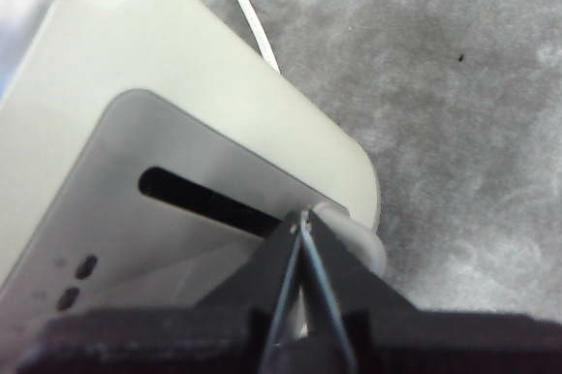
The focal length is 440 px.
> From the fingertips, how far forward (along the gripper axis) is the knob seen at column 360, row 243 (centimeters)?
2.1 centimeters
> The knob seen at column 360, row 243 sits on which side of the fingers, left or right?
Right
